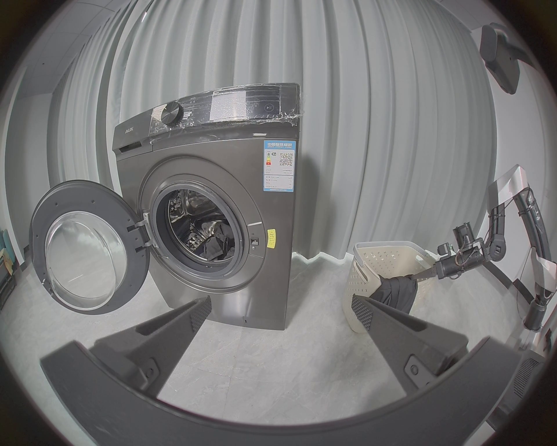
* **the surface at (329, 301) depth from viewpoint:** 0.728 m.
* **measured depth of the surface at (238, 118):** 0.265 m.
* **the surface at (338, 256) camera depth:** 1.041 m.
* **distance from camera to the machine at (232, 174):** 0.325 m.
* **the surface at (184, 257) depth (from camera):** 0.498 m.
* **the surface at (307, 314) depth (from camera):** 0.662 m.
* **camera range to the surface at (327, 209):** 0.968 m.
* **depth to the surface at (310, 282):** 0.863 m.
